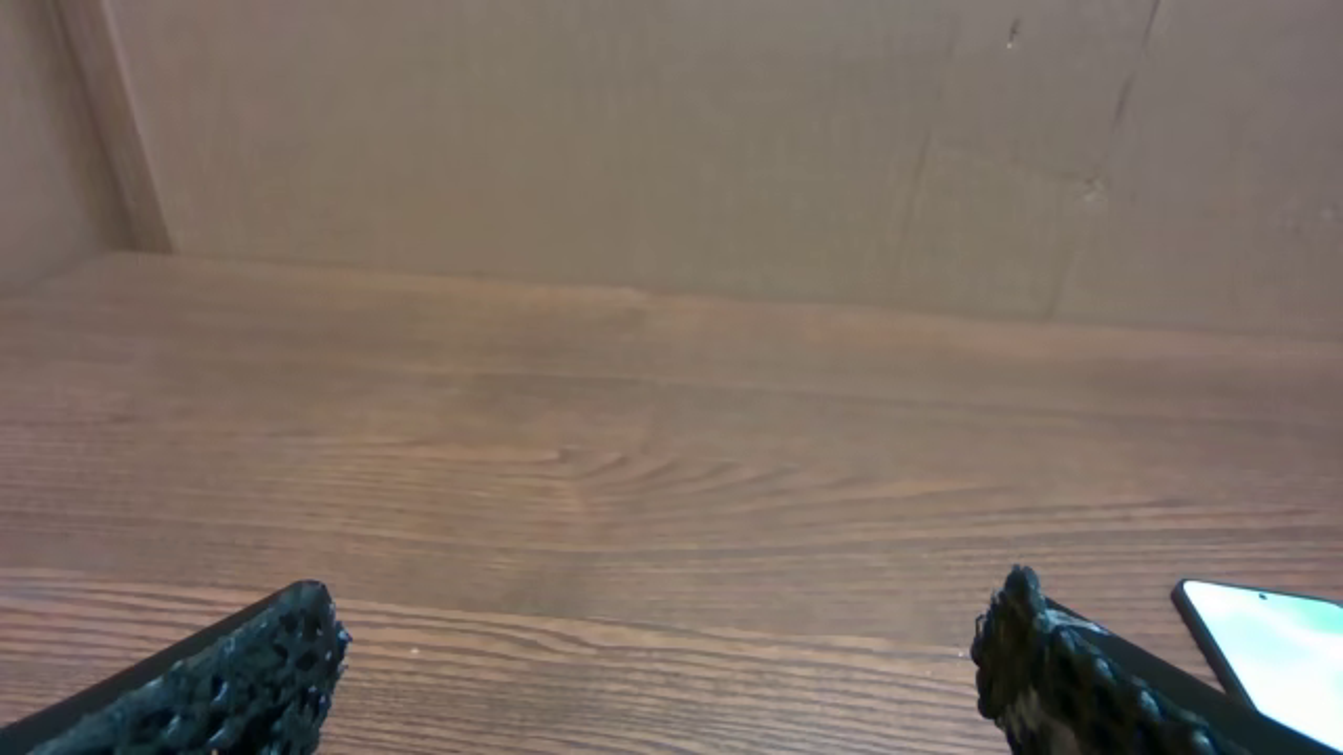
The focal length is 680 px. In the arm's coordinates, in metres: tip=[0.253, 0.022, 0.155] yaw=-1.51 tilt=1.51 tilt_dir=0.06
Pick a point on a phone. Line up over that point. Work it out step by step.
Phone: at (1266, 632)
Spot straight below the gripper: below the image
Offset right in the image ≈ 0.280 m
Offset up in the image ≈ 0.142 m
Image right, in the arm's axes = (cos(yaw), sin(yaw)) = (cos(-1.51), sin(-1.51)) = (0.061, -0.998)
Image up, in the arm's axes = (-sin(yaw), cos(yaw)) = (0.998, 0.061)
Move = offset right × image right + offset up × image up = 0.280 × (0.061, -0.998) + 0.142 × (0.998, 0.061) = (0.159, -0.271) m
New position = tip + move = (0.253, 0.022) + (0.159, -0.271) = (0.412, -0.249) m
Length of the move = √(0.159² + (-0.271)²) = 0.314 m
Lined up already (within 0.02 m)? 0.314 ≥ 0.02, so no
